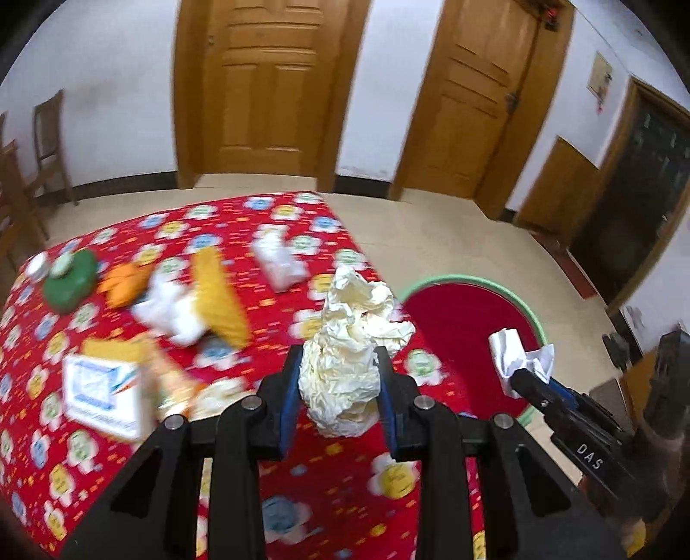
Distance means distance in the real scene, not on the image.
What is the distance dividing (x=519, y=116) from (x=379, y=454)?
7.138ft

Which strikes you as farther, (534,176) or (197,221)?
(534,176)

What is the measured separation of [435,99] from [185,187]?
5.530 feet

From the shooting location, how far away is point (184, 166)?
1.278m

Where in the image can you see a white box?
[101, 387]

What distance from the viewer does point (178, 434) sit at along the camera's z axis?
55 mm

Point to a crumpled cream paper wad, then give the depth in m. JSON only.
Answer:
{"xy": [349, 344], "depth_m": 0.103}

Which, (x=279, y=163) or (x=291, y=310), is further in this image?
(x=279, y=163)

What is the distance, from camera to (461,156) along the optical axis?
166.0 cm

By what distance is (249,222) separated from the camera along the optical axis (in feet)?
1.074

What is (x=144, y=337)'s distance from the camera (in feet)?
0.582

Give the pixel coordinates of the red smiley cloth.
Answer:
(115, 477)

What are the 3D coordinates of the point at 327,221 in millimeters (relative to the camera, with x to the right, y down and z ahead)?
(-20, -87, 355)

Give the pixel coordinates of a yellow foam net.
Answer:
(217, 293)

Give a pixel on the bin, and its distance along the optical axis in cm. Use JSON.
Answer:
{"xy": [457, 310], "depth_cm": 41.2}

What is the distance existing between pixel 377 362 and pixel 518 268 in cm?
174.8

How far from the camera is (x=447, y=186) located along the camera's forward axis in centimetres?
185.2

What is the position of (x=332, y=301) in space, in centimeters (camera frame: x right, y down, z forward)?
(-0.4, 0.7, 11.7)

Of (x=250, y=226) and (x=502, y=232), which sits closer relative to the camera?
(x=250, y=226)

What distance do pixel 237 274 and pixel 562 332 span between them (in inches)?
64.36

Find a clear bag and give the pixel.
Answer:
[278, 262]

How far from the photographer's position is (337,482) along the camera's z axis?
14.8 centimetres

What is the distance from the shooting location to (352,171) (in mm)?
1477
